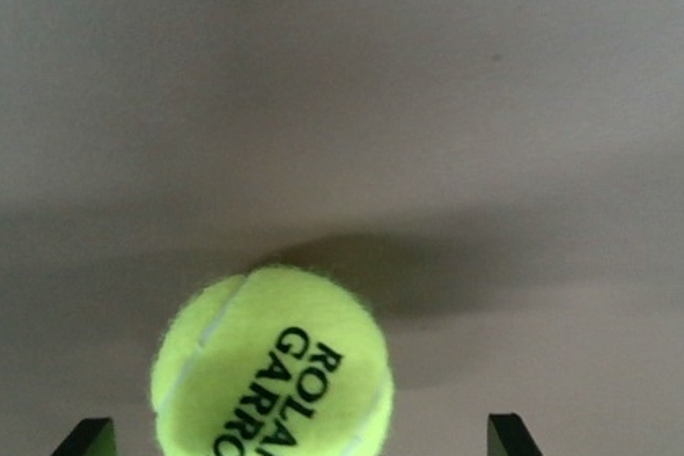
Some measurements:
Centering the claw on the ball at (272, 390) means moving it 0.7 cm to the left and 1.2 cm up.
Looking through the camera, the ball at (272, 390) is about 15.9 cm away.
